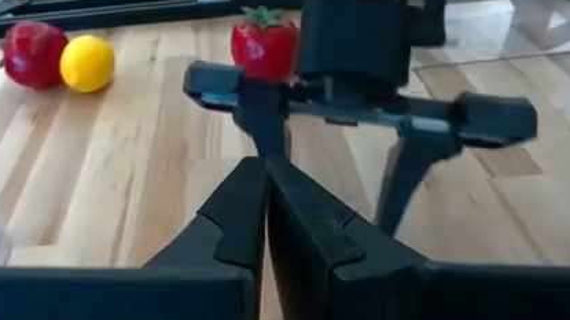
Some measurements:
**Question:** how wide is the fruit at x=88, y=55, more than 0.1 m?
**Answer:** No.

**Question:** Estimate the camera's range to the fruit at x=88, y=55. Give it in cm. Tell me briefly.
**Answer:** In camera coordinates, the fruit at x=88, y=55 has a depth of 43.9 cm.

